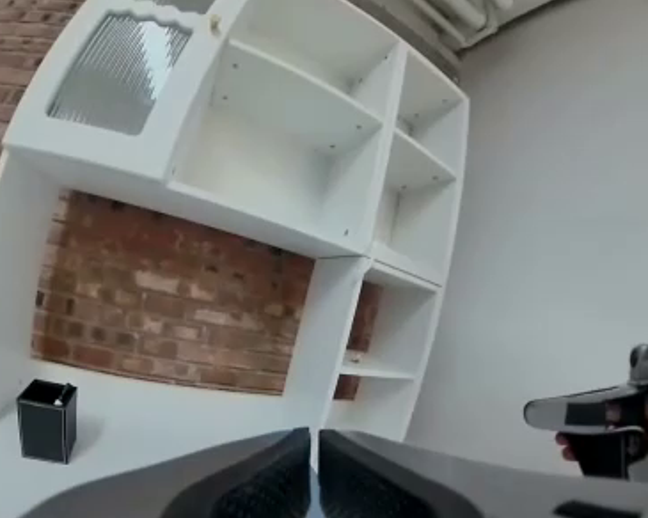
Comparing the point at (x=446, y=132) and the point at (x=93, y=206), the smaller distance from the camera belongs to the point at (x=93, y=206).
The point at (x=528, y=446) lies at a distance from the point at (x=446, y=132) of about 41 in.
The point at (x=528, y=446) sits 24 in from the camera.
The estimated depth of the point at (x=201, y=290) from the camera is 28 in.
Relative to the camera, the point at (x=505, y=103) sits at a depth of 42 in.
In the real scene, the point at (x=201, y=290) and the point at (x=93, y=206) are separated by 15 in, point to point.
